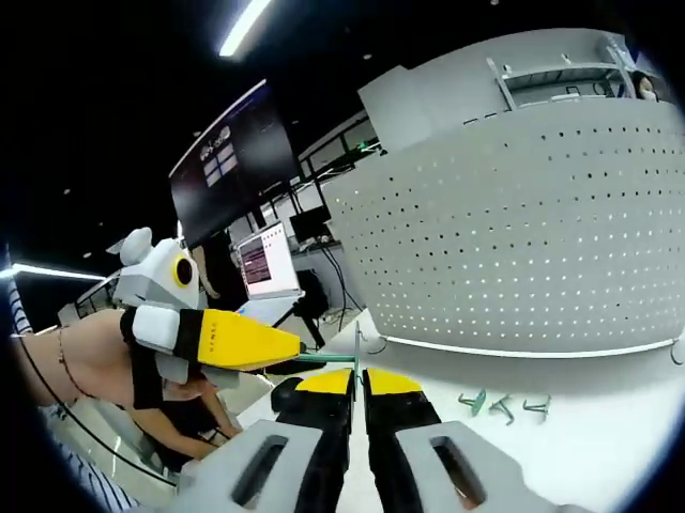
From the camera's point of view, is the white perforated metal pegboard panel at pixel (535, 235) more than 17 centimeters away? yep
